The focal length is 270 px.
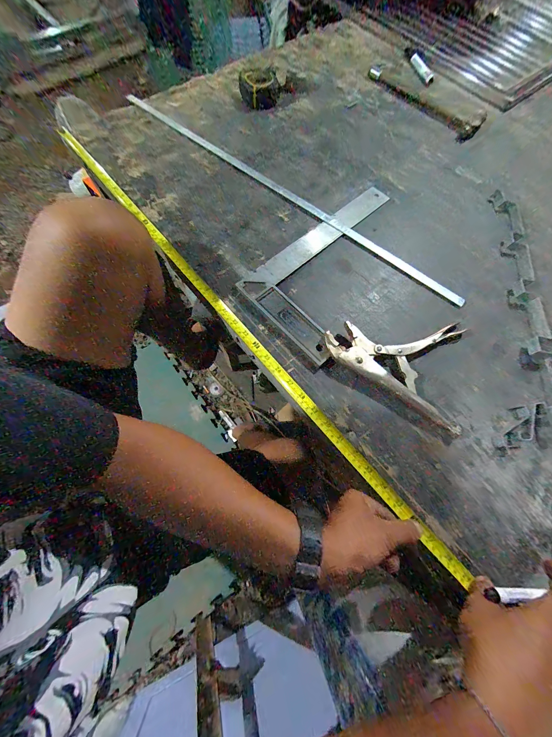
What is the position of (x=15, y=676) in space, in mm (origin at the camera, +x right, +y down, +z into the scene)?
(-198, 234, 202)

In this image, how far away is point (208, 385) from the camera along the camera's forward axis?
1.170m

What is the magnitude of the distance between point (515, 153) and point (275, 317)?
0.609m

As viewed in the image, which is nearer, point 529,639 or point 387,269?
point 529,639

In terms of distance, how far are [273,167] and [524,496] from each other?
2.194 feet

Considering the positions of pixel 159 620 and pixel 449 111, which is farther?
pixel 159 620

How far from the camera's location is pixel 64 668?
218mm

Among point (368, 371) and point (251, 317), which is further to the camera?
point (251, 317)

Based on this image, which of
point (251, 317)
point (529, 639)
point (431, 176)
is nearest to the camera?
point (529, 639)

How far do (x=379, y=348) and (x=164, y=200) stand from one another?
44.6 cm

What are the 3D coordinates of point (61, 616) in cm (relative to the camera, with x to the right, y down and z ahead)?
(-20.0, 23.1, 24.7)

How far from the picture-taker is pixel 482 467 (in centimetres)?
34.8

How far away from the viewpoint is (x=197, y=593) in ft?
2.971

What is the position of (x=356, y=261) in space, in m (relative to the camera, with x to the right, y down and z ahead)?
(0.135, -0.180, 0.446)

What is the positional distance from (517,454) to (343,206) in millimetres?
479

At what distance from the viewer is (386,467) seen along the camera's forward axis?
1.129 ft

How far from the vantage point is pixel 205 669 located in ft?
2.147

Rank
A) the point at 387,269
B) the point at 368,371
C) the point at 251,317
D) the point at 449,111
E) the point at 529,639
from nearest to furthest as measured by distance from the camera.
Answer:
1. the point at 529,639
2. the point at 368,371
3. the point at 251,317
4. the point at 387,269
5. the point at 449,111

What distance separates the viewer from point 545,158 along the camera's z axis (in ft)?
1.748

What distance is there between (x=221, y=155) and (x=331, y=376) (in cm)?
49.2

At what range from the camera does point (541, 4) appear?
0.747m

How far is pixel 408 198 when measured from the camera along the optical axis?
0.494 m

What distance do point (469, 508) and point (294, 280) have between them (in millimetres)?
393
